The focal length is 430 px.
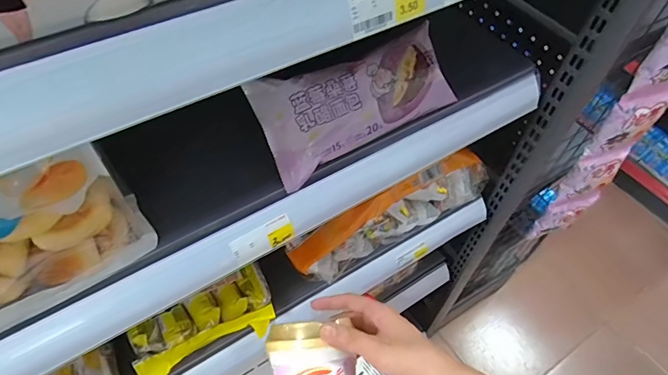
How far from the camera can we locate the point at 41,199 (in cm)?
26.6

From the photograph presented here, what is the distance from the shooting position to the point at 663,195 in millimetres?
1586

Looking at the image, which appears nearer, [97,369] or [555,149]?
[97,369]

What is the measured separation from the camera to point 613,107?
0.649 meters

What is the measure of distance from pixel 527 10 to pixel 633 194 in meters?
1.408

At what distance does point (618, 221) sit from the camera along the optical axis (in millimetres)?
1514

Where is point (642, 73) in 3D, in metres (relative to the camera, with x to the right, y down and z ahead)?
(0.431, -0.159, 0.602)

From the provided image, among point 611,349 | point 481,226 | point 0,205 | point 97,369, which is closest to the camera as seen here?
point 0,205

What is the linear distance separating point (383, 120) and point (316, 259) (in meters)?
0.227

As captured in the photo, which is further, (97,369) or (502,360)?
(502,360)

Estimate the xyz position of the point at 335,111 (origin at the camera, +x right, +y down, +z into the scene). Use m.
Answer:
(0.001, -0.069, 0.393)

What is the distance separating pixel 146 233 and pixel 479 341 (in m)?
1.253

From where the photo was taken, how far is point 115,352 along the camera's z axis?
523mm

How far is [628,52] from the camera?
0.572m

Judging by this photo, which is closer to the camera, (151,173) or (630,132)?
(151,173)

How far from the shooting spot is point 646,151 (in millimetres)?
1528

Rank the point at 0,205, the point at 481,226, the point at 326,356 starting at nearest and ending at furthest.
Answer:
the point at 0,205
the point at 326,356
the point at 481,226

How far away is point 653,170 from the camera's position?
1558 millimetres

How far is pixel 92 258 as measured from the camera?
0.333 metres

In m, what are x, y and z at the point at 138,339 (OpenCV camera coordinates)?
(-0.230, 0.178, 0.506)

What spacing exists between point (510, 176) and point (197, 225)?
0.484 m

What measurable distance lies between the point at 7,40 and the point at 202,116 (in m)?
0.361

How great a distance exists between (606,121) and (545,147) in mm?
96
